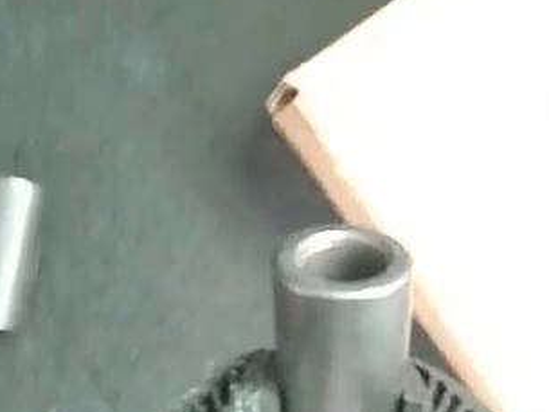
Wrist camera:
How far is the surface at (405, 198) from where the picture was taken? Answer in millimetres.
Answer: About 214 mm.
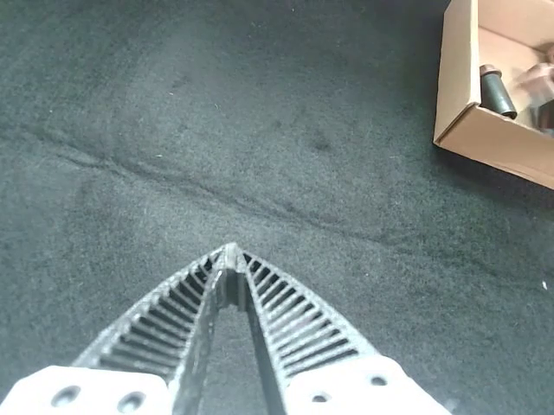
How far is the task box at (485, 130) from where the picture was taken? Answer in millimetres.
Answer: About 250 mm.
